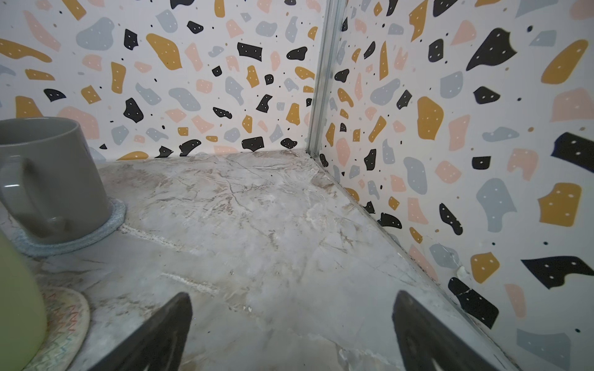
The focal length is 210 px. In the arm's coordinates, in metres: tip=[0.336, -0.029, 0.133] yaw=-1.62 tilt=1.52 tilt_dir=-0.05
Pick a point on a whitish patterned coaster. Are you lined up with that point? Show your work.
Whitish patterned coaster: at (66, 305)
Where the gripper would land if it went straight down: below the image
Offset right in the image ≈ -0.195 m
Offset up in the image ≈ 0.051 m
Image right, in the arm's axes = (cos(yaw), sin(yaw)) = (cos(-1.62), sin(-1.62)) = (-0.049, -0.999)
Image up, in the arm's axes = (-sin(yaw), cos(yaw)) = (0.999, -0.049)
Move = offset right × image right + offset up × image up = -0.195 × (-0.049, -0.999) + 0.051 × (0.999, -0.049) = (0.061, 0.192) m
New position = tip + move = (0.336, -0.029) + (0.061, 0.192) = (0.397, 0.163) m
Length of the move = √(0.061² + 0.192²) = 0.201 m
Lined up (within 0.02 m)? 0.201 ≥ 0.02, so no
